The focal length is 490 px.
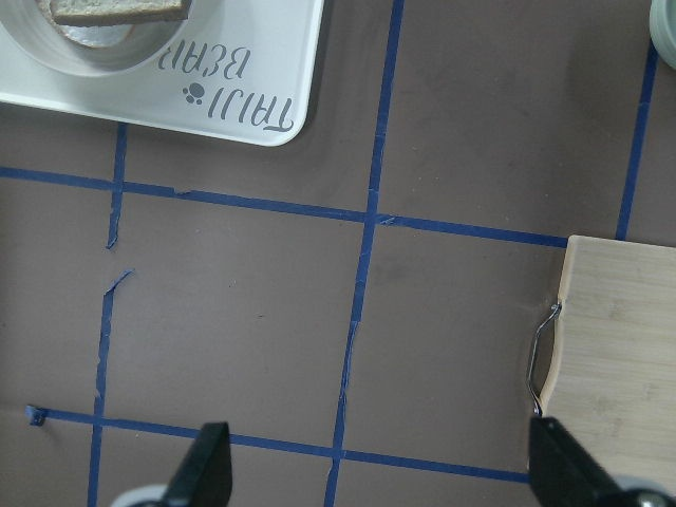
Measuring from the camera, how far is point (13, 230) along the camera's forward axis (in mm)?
473

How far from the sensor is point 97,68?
0.456m

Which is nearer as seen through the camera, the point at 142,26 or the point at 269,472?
the point at 142,26

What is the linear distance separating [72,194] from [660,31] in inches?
21.34

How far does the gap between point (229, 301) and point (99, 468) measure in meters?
0.224

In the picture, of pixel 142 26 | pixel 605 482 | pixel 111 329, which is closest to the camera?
pixel 605 482

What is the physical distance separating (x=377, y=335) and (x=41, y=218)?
343 millimetres

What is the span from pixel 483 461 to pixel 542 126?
329mm

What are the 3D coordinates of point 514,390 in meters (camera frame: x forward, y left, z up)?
(0.479, -0.171, -0.134)

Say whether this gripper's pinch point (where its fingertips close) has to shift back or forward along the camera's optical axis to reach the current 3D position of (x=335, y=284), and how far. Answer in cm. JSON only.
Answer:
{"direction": "forward", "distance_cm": 31.4}

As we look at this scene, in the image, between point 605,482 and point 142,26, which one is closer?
point 605,482

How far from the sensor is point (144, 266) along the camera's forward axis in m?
0.475

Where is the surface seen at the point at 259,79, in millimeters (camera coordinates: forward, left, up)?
(454, 75, 161)

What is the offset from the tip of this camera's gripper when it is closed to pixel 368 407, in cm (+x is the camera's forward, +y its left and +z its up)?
(32.7, -1.6, -9.5)

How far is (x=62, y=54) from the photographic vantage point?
1.495 feet

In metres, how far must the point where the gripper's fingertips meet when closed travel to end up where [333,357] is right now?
0.326

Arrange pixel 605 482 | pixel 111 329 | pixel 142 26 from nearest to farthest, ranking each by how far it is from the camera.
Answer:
pixel 605 482 → pixel 142 26 → pixel 111 329

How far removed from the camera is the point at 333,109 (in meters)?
0.456

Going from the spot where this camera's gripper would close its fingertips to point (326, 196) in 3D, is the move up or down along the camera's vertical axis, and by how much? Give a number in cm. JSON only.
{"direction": "up", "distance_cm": 11.1}

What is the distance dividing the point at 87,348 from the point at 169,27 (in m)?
0.317

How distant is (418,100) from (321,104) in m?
0.090

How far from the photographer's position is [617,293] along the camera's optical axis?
1.481 ft

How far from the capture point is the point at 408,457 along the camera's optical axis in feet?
1.612

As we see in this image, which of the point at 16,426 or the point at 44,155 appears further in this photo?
the point at 16,426

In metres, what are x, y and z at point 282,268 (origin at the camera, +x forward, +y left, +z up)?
(0.474, 0.056, -0.015)

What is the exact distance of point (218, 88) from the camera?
456 mm

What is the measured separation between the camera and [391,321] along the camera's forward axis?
0.477 meters
